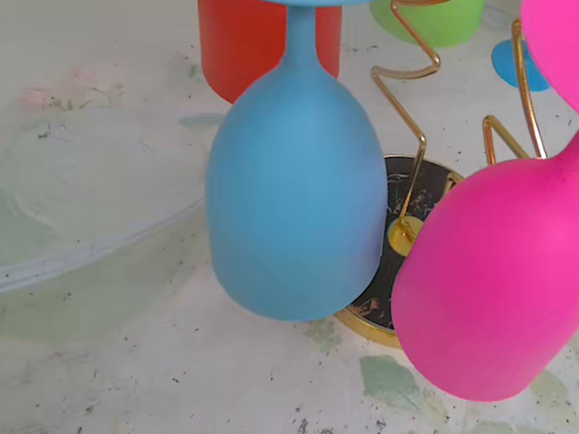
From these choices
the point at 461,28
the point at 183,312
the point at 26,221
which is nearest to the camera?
the point at 461,28

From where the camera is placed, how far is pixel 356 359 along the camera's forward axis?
408mm

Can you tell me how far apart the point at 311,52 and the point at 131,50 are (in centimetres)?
40.8

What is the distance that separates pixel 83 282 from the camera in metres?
0.443

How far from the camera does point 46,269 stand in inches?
17.68

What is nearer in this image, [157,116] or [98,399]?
[98,399]

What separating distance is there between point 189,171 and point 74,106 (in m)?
0.116

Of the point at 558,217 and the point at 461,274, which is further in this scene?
the point at 461,274

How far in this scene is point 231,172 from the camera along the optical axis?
22.3cm

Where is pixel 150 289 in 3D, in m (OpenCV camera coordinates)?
(-0.092, 0.047, 0.439)

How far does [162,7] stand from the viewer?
0.594 m

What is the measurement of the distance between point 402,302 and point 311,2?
0.521 feet

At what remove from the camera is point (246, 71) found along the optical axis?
31.9 cm

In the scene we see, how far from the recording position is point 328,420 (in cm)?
38.8

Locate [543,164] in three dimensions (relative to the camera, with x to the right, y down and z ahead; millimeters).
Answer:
(90, -17, 183)

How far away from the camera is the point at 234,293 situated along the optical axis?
26.9 centimetres

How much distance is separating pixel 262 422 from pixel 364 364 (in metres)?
0.076

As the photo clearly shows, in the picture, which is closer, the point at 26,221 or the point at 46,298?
the point at 46,298

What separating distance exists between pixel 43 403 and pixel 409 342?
252mm

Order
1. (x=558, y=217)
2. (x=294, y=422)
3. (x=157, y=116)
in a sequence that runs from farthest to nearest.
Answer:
(x=157, y=116) > (x=294, y=422) > (x=558, y=217)

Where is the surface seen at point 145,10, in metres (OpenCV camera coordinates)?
(-0.135, -0.194, 0.591)

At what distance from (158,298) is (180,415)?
0.080 metres

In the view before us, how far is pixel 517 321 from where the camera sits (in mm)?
202
